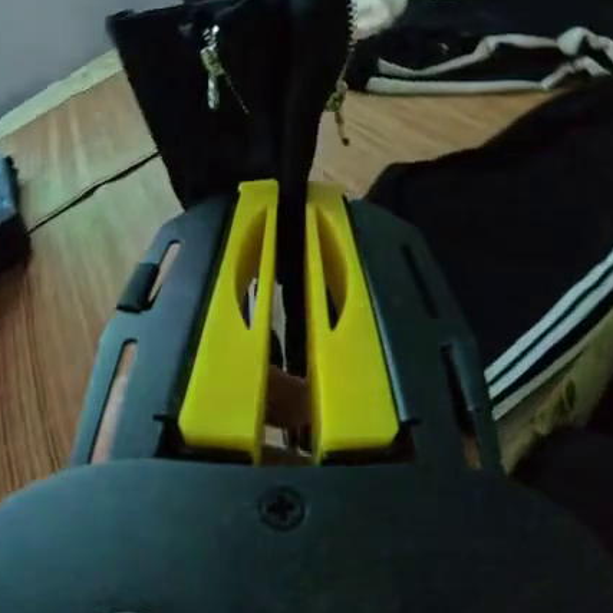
What is the distance between the camera and the point at <12, 470>? Report lengths in millimeters.
About 464 mm.

What's the distance to the point at <128, 435> from the camera position? Report lengths in millimeters.
About 65 mm.

the point at <596, 200> further than 200 mm from cam
Return a boolean.
True

Distance of the point at <572, 468> from the lens? Report lengths in millimeters.
About 372 mm.

Tell me whether the point at <228, 401> is closer to the camera than the point at <32, 260>. Return a boolean.
True

From the camera, how far is the point at <372, 352>? Report lengths in millimeters.
About 79 mm.

How far apart, point to point, are the point at <32, 260> and the point at <596, 200>? Report lengths in millimeters.
About 955 mm.

